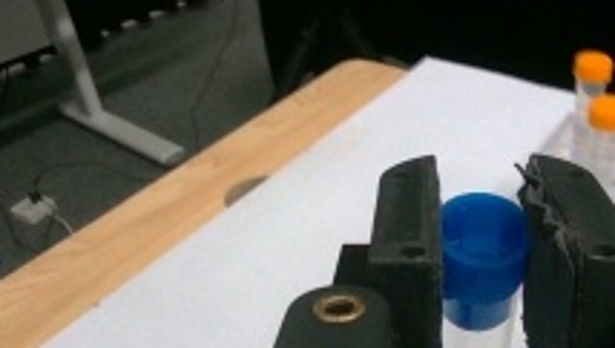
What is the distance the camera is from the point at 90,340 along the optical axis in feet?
1.249

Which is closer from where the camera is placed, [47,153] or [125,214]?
[125,214]

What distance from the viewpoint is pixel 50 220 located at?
154.5 cm

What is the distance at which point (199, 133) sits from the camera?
1811mm

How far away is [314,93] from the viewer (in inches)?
25.34

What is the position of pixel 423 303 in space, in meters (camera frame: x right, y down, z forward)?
(0.014, 0.016, 0.074)

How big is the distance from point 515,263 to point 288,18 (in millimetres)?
1539

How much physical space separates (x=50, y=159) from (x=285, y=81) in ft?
2.128

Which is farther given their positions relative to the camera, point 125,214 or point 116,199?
point 116,199

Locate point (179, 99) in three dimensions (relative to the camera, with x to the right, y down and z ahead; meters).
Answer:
(-0.373, -0.224, 1.995)

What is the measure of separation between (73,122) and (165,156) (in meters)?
0.398

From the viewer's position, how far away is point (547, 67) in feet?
3.634

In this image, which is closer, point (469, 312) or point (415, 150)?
point (469, 312)

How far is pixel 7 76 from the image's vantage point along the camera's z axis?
218.9cm

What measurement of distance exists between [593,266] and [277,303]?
327 millimetres

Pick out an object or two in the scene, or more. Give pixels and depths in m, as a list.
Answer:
- blue-capped tube (481,320): 0.092 m

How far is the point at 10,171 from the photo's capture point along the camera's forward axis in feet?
5.719

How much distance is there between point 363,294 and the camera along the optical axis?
0.239 feet
